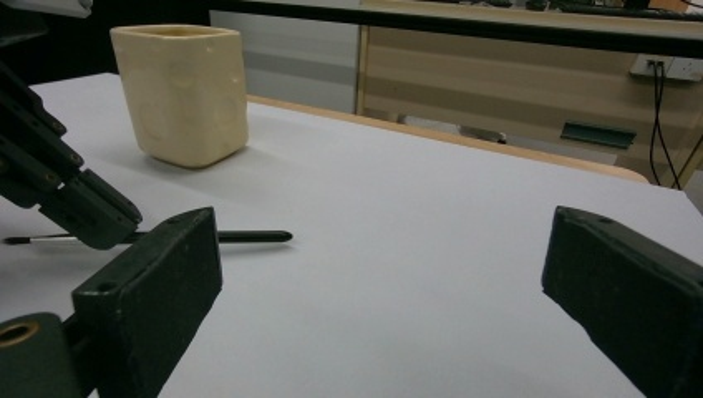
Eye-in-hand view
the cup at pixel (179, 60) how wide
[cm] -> 9.5
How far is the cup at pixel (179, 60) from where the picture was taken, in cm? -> 26.6
